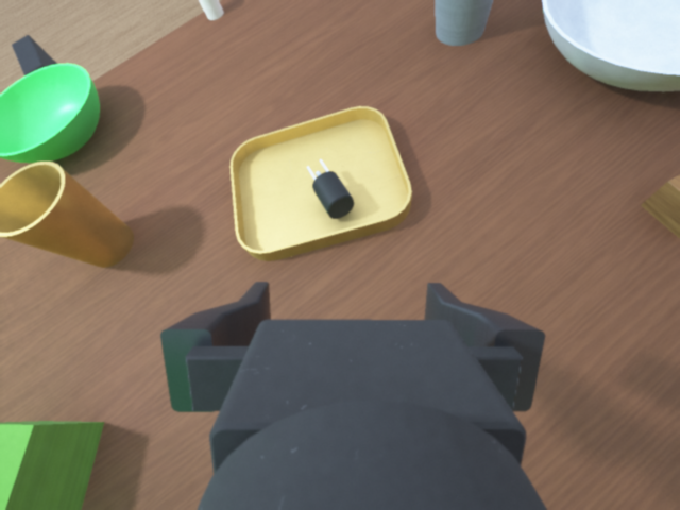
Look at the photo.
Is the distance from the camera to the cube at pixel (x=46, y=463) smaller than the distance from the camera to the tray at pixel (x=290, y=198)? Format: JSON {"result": true}
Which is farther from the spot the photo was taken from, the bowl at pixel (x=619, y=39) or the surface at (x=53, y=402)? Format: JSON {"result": "bowl at pixel (x=619, y=39)"}
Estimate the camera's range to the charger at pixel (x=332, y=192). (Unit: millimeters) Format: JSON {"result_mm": 276}
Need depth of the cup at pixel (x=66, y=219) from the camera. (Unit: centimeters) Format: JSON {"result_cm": 26.1}
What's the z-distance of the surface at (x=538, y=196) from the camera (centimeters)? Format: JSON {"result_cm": 27.7}
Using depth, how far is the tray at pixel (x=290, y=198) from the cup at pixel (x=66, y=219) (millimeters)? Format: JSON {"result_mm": 175}
